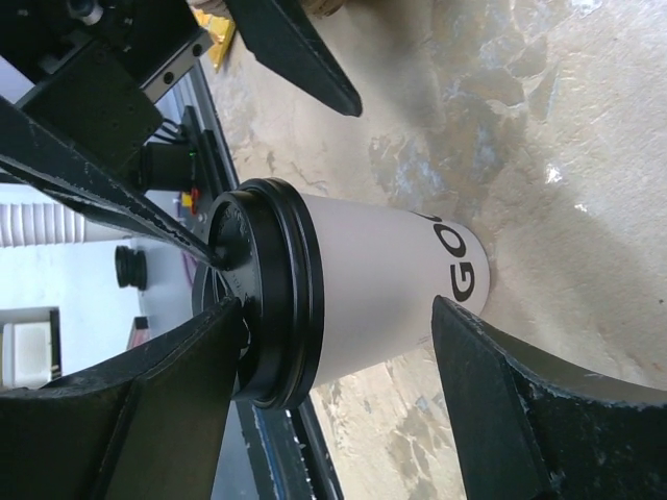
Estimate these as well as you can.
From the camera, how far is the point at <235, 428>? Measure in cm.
Roughly 46.4 cm.
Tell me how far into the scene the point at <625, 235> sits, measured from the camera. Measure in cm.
Roughly 15.1 cm.
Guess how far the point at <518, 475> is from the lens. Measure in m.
Roughly 0.077 m.
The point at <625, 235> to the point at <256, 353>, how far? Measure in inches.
Roughly 5.5 in.
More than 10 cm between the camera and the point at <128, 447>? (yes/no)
No.
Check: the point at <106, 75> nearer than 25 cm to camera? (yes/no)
Yes.
